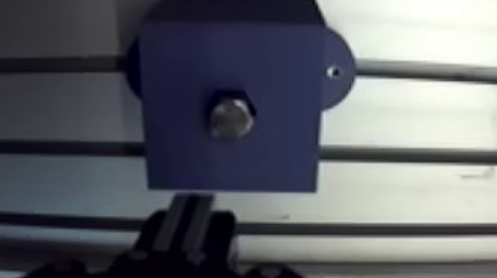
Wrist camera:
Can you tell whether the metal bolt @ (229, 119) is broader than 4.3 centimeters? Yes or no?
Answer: No
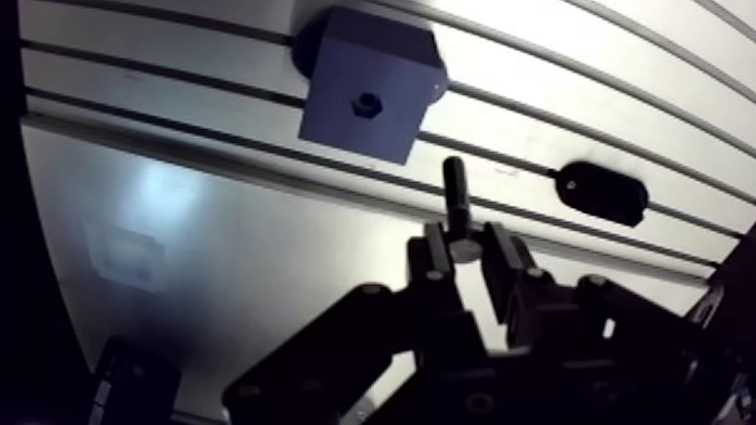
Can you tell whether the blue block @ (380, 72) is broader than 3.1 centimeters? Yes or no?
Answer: Yes
